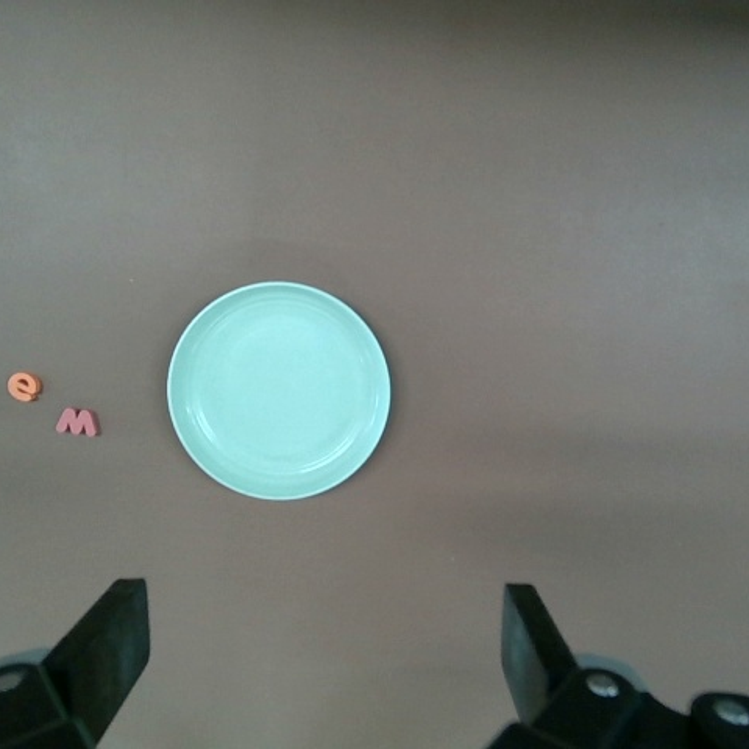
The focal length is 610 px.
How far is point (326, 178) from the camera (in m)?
0.54
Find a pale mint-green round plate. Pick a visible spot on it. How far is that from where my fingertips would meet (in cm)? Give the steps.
Where the fingertips would meet: pixel (330, 596), depth ≈ 16.4 cm
Pale mint-green round plate: pixel (278, 394), depth ≈ 56.3 cm
Ahead = object depth - fingertip depth = 56.3 - 16.4 = 39.9 cm
Right of the fingertips ≈ -7.5 cm
Down from the fingertips ≈ -4.4 cm
Total distance = sqrt(ahead^2 + right^2 + down^2) = sqrt(39.9^2 + (-7.5)^2 + (-4.4)^2) = 40.8 cm
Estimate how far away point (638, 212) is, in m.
0.56
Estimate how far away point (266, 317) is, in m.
0.55
